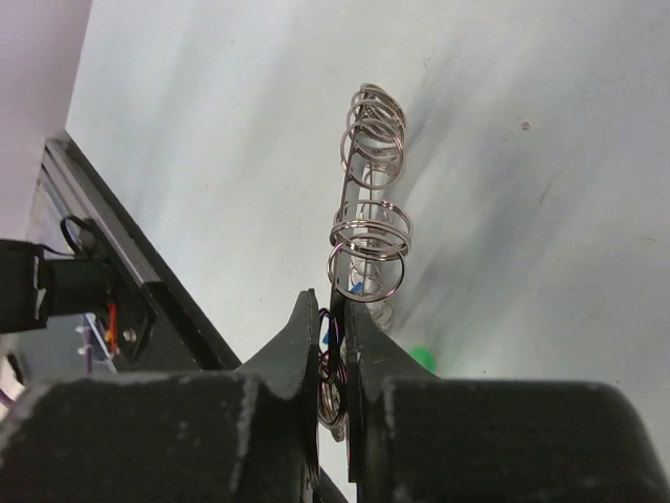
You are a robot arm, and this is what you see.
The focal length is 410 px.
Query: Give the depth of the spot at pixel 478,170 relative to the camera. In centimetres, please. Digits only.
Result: 21.8
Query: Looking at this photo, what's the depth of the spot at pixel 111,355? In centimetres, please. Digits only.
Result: 47.6
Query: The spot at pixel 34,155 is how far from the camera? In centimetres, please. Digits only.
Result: 63.0
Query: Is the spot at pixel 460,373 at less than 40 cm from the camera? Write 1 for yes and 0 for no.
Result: 1
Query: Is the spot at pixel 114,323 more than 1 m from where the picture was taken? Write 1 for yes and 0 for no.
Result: 0
